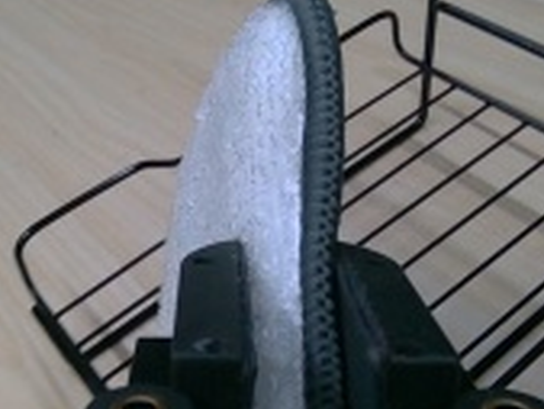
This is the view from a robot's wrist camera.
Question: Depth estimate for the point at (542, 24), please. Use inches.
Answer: 15.2

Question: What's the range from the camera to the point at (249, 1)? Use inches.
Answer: 17.1

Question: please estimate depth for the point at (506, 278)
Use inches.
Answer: 10.9

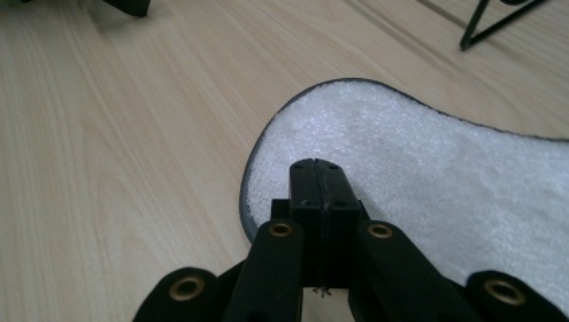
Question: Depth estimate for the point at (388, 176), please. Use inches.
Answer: 4.9

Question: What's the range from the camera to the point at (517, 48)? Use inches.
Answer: 6.3

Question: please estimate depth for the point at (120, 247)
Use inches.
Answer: 5.3

